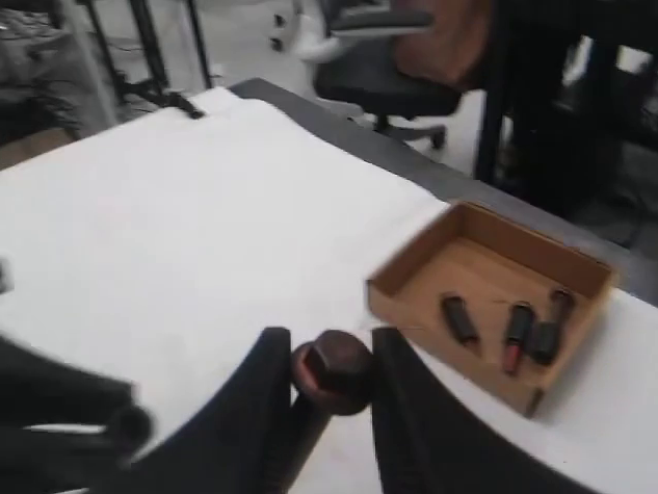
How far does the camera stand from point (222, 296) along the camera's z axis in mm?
471

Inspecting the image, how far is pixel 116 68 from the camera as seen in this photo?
257.8 cm

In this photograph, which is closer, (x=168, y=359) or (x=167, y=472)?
(x=167, y=472)

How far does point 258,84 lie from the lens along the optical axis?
807 millimetres

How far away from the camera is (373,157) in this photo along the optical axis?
64.8cm

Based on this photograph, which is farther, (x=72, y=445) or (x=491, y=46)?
(x=491, y=46)

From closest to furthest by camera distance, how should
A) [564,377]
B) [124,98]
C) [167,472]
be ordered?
1. [167,472]
2. [564,377]
3. [124,98]

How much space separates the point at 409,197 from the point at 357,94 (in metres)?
1.013

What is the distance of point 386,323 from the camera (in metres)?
0.446

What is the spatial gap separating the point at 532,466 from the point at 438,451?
12 millimetres

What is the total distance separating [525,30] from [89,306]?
4.148ft

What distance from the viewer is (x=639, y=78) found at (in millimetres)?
1721

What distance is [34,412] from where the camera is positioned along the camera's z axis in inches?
8.03

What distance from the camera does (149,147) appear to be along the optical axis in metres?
0.666

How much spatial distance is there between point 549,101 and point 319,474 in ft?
4.926

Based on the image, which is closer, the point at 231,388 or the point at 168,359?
the point at 231,388

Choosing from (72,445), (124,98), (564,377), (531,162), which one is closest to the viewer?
(72,445)

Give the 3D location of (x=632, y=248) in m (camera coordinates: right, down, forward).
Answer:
(0.959, 0.002, 1.614)

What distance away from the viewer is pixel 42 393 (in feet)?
0.655

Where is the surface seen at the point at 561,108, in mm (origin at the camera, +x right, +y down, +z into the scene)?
(705, -419, 1525)

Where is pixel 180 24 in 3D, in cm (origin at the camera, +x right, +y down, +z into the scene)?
(-89.0, -133.3, 300.2)

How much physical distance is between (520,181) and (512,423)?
1485 mm

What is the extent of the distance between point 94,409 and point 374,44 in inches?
68.11
